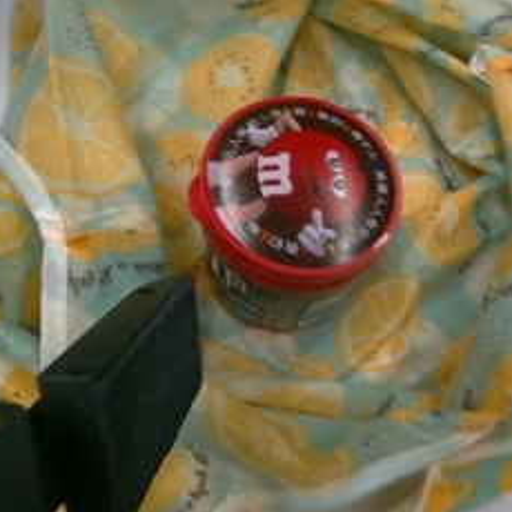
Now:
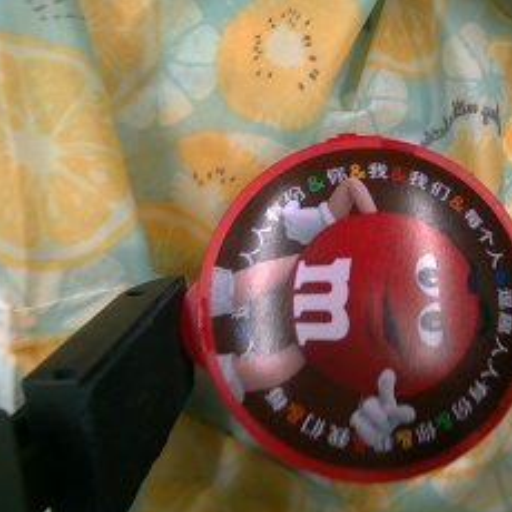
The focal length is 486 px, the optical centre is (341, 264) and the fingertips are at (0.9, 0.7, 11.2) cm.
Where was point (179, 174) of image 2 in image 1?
[158, 163]
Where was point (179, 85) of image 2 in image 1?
[155, 105]
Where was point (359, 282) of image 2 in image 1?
[295, 165]
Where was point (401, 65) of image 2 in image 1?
[310, 91]
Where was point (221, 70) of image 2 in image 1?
[186, 93]
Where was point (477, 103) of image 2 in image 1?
[361, 107]
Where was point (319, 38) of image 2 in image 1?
[253, 67]
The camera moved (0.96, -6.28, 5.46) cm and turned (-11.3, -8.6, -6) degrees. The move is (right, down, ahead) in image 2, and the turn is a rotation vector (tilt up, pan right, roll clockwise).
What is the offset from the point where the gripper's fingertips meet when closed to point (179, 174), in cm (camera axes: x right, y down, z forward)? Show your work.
Same point in image 1: (158, 163)
Lens distortion: small
With the camera's turn undone = (158, 163) rotated by (11.3, 8.6, 6) degrees = (245, 49)
Parallax in y = 49 - 174 = -125 px
Pixels from centre = 49 - 264 = -215 px
Depth = (focal length * move down - pixels from centre * move ahead) / parallax = (486 * (-6.28) - (-215) * 5.46) / (-125) = (-3052.08 - (-1173.9)) / (-125) = -1878.18 / (-125) = 15.0 cm
Right of the camera = (x - centre x) * depth / focal length = (179 - 341) * 15.0 / 486 = -5.0 cm
Down from the camera = (y - centre y) * depth / focal length = (174 - 264) * 15.0 / 486 = -2.8 cm
Offset = (right, down, depth) - fingertips = (-5.0, -2.8, 15.0) - (0.9, 0.7, 11.2) = (-5.9, -3.5, 3.8) cm
Between the fingers? no
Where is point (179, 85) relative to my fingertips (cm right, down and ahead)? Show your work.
Same point in image 1: (155, 105)
Lens distortion: small
With the camera's turn undone = (155, 105) rotated by (11.3, 8.6, 6) degrees = (245, -16)
Parallax in y = -16 - 85 = -101 px
Pixels from centre = -16 - 264 = -280 px
Depth = (focal length * move down - pixels from centre * move ahead) / parallax = (486 * (-6.28) - (-280) * 5.46) / (-101) = (-3052.08 - (-1528.8)) / (-101) = -1523.28 / (-101) = 15.1 cm
Right of the camera = (x - centre x) * depth / focal length = (179 - 341) * 15.1 / 486 = -5.0 cm
Down from the camera = (y - centre y) * depth / focal length = (85 - 264) * 15.1 / 486 = -5.6 cm
Offset = (right, down, depth) - fingertips = (-5.0, -5.6, 15.1) - (0.9, 0.7, 11.2) = (-5.9, -6.3, 3.9) cm
Between the fingers? no
